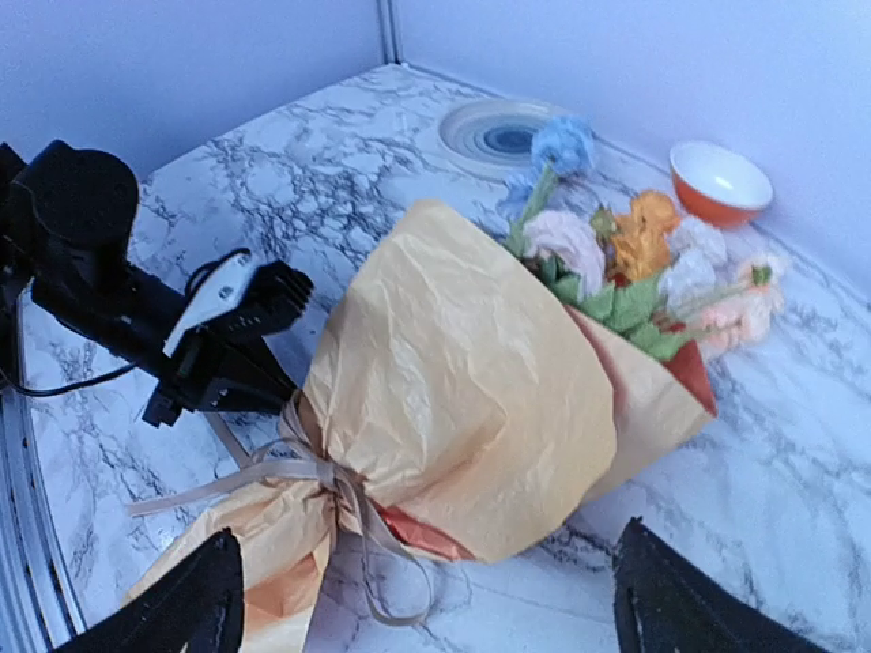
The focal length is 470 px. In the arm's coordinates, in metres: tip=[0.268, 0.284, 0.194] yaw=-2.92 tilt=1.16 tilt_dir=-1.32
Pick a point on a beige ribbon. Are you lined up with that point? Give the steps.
Beige ribbon: at (306, 468)
Spot straight below the gripper: (447, 619)
Gap right in the image ≈ -0.076 m
Gap up in the image ≈ 0.079 m
Image right, in the arm's axes = (cos(yaw), sin(yaw)) = (cos(-2.92), sin(-2.92)) = (-0.976, -0.220)
Image up, in the arm's axes = (-sin(yaw), cos(yaw)) = (0.220, -0.976)
Move = gap right × image right + gap up × image up = -0.076 × (-0.976, -0.220) + 0.079 × (0.220, -0.976) = (0.092, -0.060) m
Target = tip + move = (0.268, 0.284) + (0.092, -0.060) = (0.360, 0.224) m
Length of the move = √(0.092² + (-0.060)²) = 0.110 m
Lined up (within 0.02 m)? 0.110 ≥ 0.02, so no
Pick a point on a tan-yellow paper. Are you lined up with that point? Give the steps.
Tan-yellow paper: at (457, 391)
Spot straight below the gripper: (447, 619)
Gap right in the image ≈ 0.011 m
Gap up in the image ≈ 0.117 m
Image right, in the arm's axes = (cos(yaw), sin(yaw)) = (cos(-2.92), sin(-2.92)) = (-0.976, -0.220)
Image up, in the arm's axes = (-sin(yaw), cos(yaw)) = (0.220, -0.976)
Move = gap right × image right + gap up × image up = 0.011 × (-0.976, -0.220) + 0.117 × (0.220, -0.976) = (0.015, -0.117) m
Target = tip + move = (0.268, 0.284) + (0.015, -0.117) = (0.283, 0.167) m
Length of the move = √(0.015² + (-0.117)²) = 0.118 m
Lined up (within 0.02 m)? 0.118 ≥ 0.02, so no
